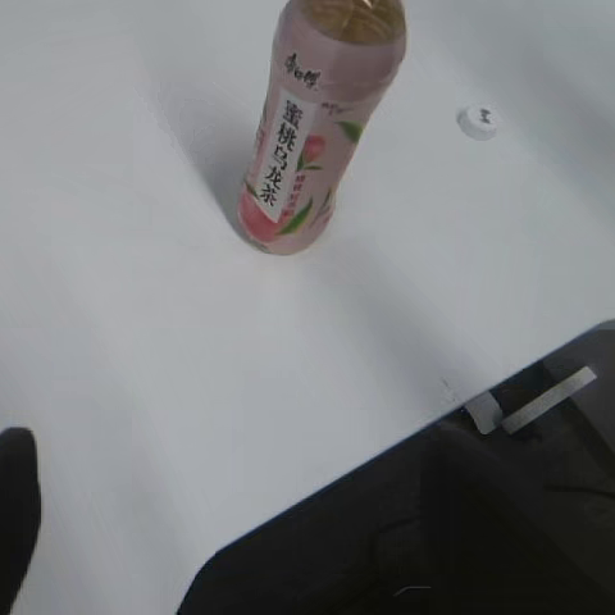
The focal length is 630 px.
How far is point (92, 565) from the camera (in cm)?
31.5
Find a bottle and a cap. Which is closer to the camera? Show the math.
Bottle: pixel (310, 140), depth: about 32.6 cm
Cap: pixel (475, 119), depth: about 48.4 cm
Compare the depths: 32.6 < 48.4
Closer to the camera: bottle
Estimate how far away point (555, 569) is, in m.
0.08
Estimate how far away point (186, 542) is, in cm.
32.4
